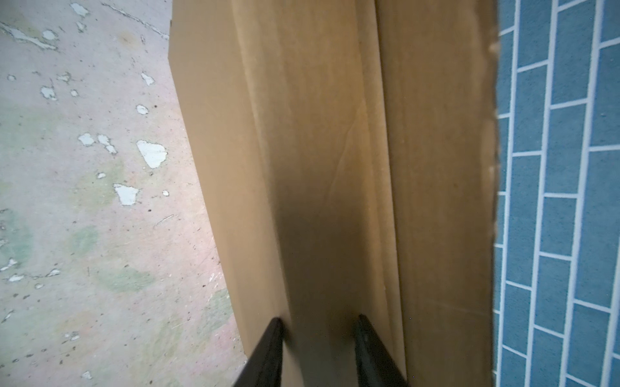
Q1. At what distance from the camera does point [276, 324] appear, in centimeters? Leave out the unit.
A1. 9

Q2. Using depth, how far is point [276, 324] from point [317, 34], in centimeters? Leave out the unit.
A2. 10

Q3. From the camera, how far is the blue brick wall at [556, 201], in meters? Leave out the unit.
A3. 0.34

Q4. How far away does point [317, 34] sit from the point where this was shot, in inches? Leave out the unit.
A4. 3

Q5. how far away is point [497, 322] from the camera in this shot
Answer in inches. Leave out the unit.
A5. 17

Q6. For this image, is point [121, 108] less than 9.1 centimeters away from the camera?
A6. No.

